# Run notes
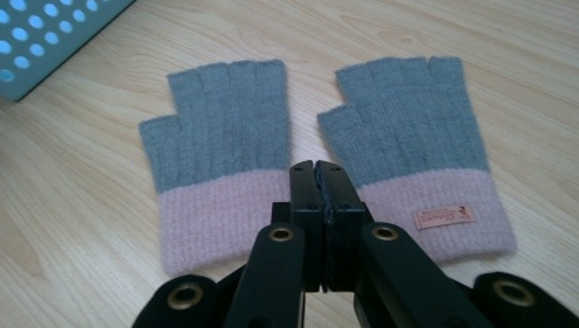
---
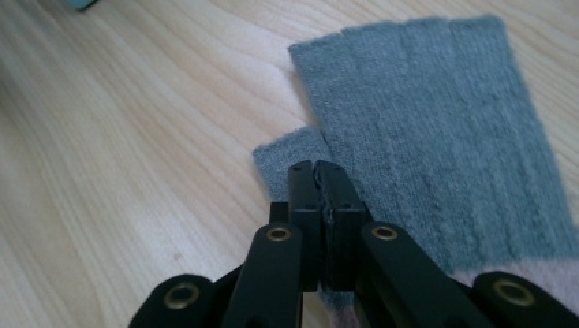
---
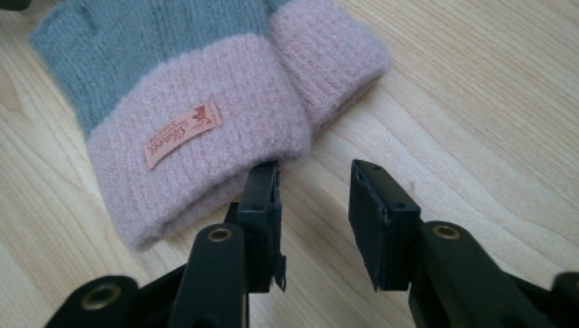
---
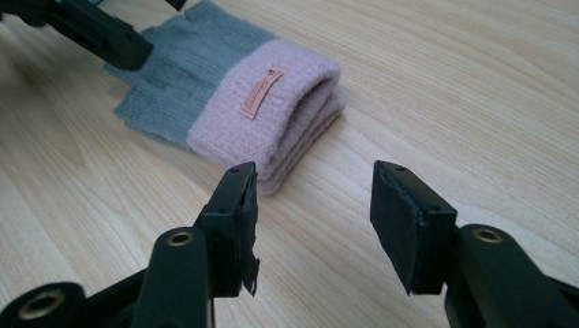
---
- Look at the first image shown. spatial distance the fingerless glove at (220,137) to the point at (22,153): 155mm
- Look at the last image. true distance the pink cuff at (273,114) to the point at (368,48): 107mm
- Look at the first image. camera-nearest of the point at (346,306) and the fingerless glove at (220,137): The point at (346,306)
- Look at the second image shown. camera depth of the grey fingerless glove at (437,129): 98mm
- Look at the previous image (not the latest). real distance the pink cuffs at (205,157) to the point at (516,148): 131mm
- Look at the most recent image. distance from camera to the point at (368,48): 207mm
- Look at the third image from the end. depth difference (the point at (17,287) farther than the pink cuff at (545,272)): 26mm
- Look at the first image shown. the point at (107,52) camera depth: 262mm
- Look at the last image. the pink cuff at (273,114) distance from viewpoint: 142mm
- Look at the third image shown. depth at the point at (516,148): 128mm
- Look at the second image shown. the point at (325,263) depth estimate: 79mm
